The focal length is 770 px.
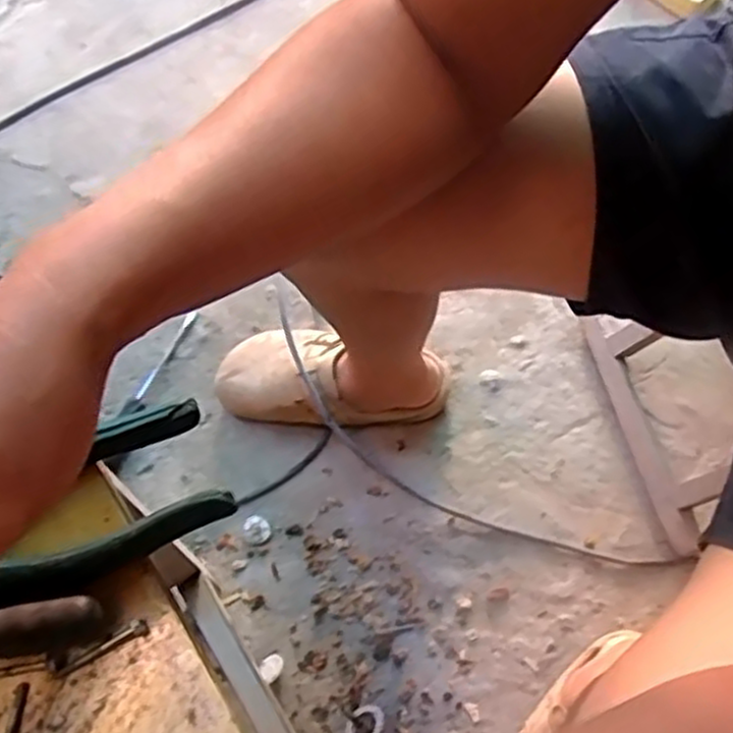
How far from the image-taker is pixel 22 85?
1.025 metres

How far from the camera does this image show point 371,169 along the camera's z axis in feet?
1.080

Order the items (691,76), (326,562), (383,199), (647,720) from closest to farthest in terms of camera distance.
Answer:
(647,720)
(383,199)
(691,76)
(326,562)

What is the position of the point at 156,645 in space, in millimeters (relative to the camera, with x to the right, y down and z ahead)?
(-95, 127, 349)

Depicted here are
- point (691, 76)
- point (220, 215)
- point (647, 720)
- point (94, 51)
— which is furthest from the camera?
point (94, 51)

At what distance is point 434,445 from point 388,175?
51.9 cm

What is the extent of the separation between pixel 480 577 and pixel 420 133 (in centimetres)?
53.8

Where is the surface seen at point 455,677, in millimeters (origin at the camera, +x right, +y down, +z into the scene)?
(86, 303, 727)

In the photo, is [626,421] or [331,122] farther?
[626,421]

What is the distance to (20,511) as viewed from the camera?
26.6 cm

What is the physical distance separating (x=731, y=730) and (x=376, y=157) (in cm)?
25.3

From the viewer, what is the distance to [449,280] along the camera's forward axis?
0.466 m

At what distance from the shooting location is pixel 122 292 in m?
0.273

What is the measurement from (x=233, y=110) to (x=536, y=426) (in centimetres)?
58.6

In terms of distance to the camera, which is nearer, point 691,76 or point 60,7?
point 691,76

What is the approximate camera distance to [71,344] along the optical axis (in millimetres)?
265

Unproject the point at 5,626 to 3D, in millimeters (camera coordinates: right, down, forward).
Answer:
(-153, 111, 332)

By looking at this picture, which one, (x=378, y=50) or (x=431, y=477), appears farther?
(x=431, y=477)

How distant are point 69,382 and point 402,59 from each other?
0.182 metres

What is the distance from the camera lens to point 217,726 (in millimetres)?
332

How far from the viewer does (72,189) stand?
3.168ft

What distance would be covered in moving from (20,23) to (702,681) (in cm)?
115.3

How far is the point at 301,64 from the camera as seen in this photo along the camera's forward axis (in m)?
0.321
